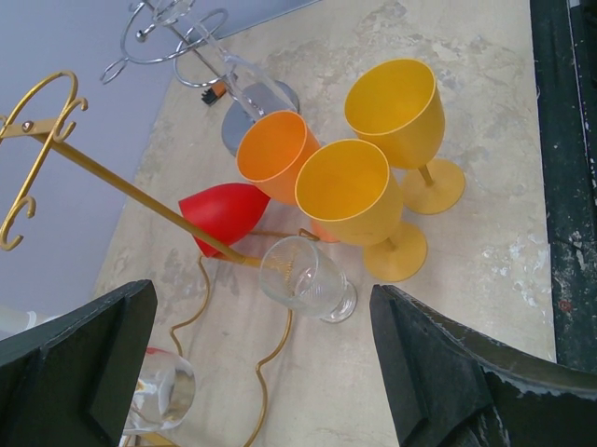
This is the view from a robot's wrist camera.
**How far off is the point at x=139, y=92 from whoever took this picture in millimetres?**
834 millimeters

**Next: depth of the point at x=116, y=227 minus depth of the point at x=409, y=75. Use millimetres.**
392 millimeters

**Camera distance of the point at x=287, y=261 in millimetres?**
412 millimeters

**Depth estimate for the point at x=53, y=136, please. Use millimetres.**
260 millimeters

